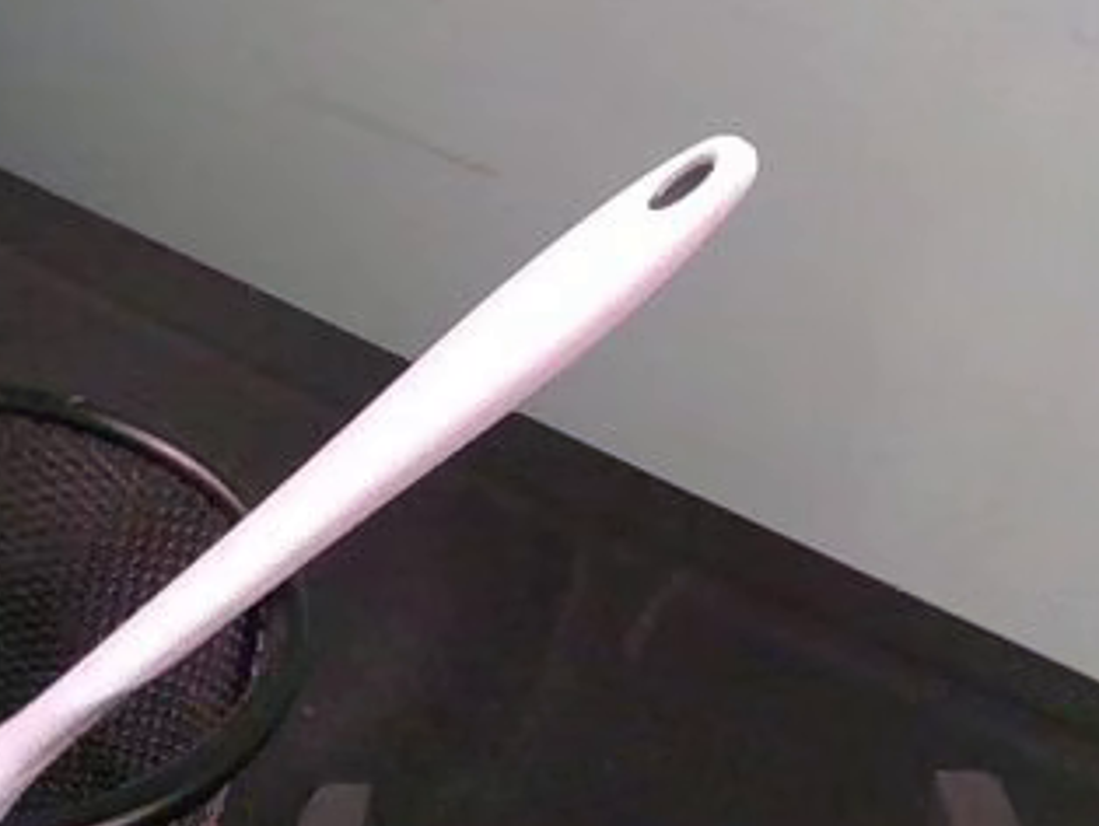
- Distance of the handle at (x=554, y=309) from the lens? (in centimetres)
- The camera is 18.2 cm from the handle at (x=554, y=309).
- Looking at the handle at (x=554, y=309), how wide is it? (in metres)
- That'd be about 0.012 m.
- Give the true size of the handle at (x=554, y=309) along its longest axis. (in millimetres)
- I'd say 130 mm.
